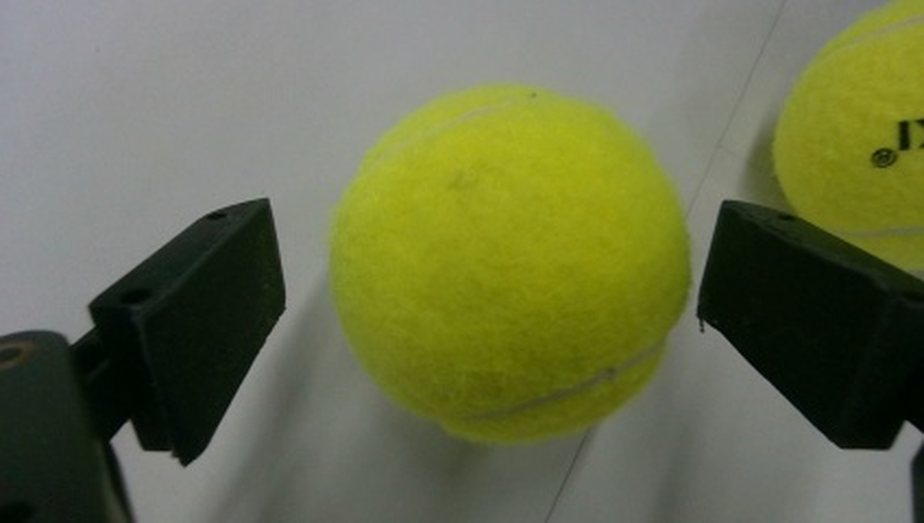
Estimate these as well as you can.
- will need to grip the tennis ball located at (511, 266), how wide is it
I need it in inches.
- The tennis ball located at (511, 266): about 2.2 inches.
- What's the camera's distance to the tennis ball located at (511, 266), in inches?
- I'd say 2.4 inches.
